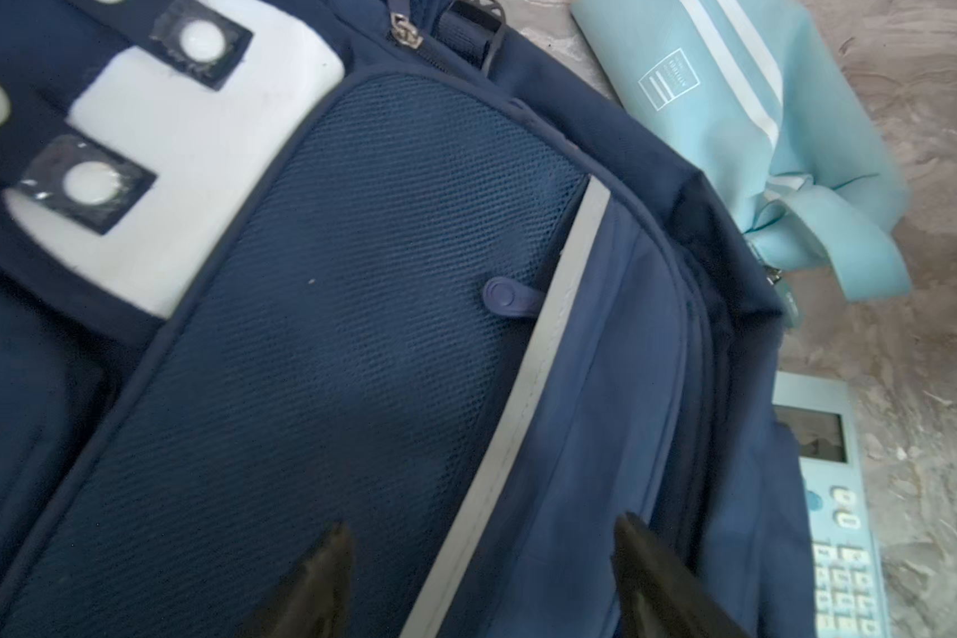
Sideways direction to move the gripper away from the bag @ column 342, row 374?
right
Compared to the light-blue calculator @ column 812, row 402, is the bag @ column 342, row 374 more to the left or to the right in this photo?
left
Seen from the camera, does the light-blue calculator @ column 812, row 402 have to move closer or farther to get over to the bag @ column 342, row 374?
closer
